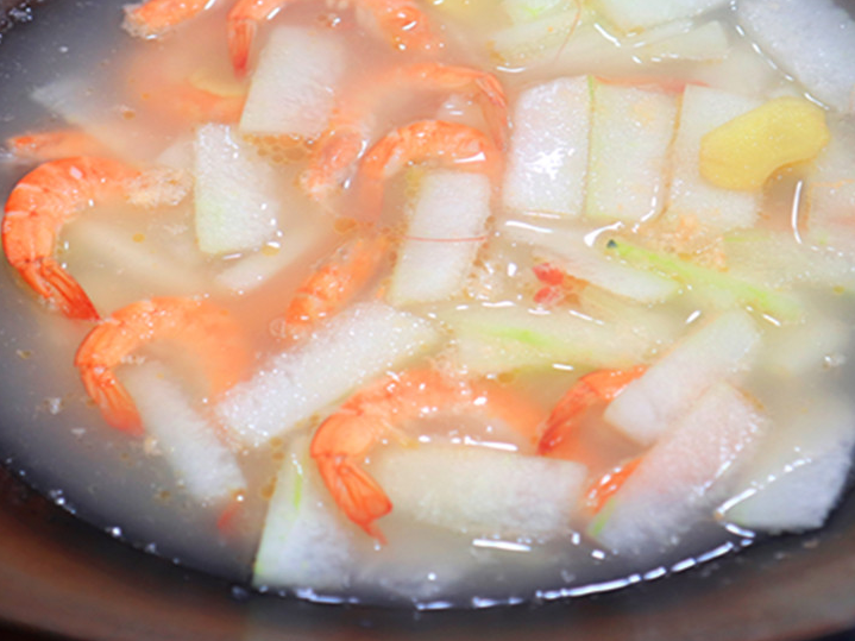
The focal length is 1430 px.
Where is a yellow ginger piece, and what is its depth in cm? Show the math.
Position in the image: (762, 143)
Edges: (699, 171), (824, 117)
Size in pixels = √((824 − 699)² + (171 − 117)²) = 136 px
Physical size ≈ 3.2 cm
Distance from the camera = focal length × physical size ÷ size in pixels = 1430 × 3.2 ÷ 136 = 33.6 cm
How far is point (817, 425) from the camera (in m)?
0.313
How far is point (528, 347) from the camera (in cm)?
32.1
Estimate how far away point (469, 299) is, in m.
0.330
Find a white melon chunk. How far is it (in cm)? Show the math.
Position in the image: (542, 339)
Edges: (456, 337), (666, 339)
Size in pixels = √((666 − 456)² + (339 − 337)²) = 210 px
Physical size ≈ 4.7 cm
Distance from the camera = focal length × physical size ÷ size in pixels = 1430 × 4.7 ÷ 210 = 32.0 cm
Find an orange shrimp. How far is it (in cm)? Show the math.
Position in the image: (381, 425)
Edges: (321, 477), (496, 387)
Size in pixels = √((496 − 321)² + (477 − 387)²) = 197 px
Physical size ≈ 4.3 cm
Distance from the camera = focal length × physical size ÷ size in pixels = 1430 × 4.3 ÷ 197 = 31.2 cm
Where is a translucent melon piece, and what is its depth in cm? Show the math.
Position in the image: (322, 370)
Edges: (225, 423), (421, 319)
Size in pixels = √((421 − 225)² + (423 − 319)²) = 222 px
Physical size ≈ 5.0 cm
Distance from the camera = focal length × physical size ÷ size in pixels = 1430 × 5.0 ÷ 222 = 32.2 cm
